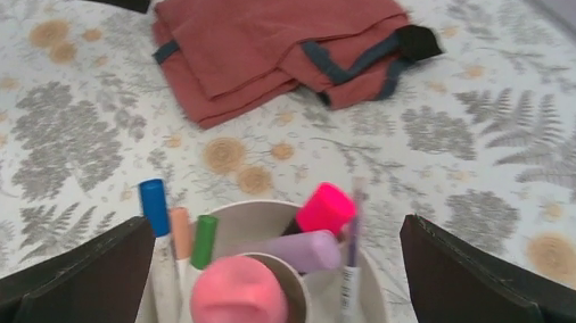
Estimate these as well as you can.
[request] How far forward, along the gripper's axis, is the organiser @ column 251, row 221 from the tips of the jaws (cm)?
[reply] Approximately 8.4 centimetres.
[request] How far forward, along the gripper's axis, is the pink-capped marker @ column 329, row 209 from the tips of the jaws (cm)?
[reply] Approximately 6.2 centimetres.
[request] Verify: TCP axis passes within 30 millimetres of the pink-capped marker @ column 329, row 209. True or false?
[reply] False.
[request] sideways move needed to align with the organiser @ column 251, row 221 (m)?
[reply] Left 0.019 metres.
